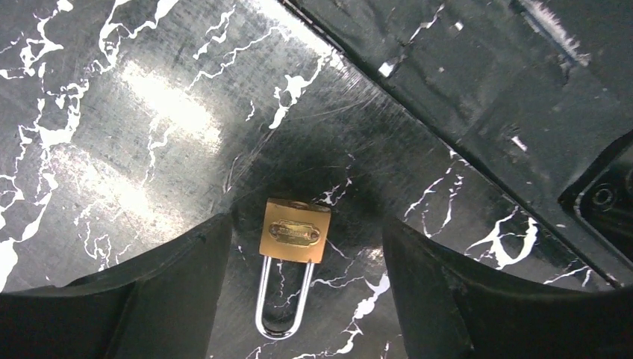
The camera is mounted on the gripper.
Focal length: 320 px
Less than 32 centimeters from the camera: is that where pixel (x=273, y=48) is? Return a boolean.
true
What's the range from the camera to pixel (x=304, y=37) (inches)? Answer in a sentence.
Pixel (x=304, y=37) sits 5.5 inches from the camera.
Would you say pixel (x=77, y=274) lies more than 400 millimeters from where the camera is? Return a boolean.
false
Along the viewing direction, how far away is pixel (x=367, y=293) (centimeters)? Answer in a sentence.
Pixel (x=367, y=293) has a depth from the camera of 17.0 centimeters.
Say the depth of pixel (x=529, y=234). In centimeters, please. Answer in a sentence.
From the lens, pixel (x=529, y=234) is about 16.6 centimeters away.
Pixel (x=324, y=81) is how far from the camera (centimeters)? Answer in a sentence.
From the viewpoint of this photo, pixel (x=324, y=81) is 14.4 centimeters away.
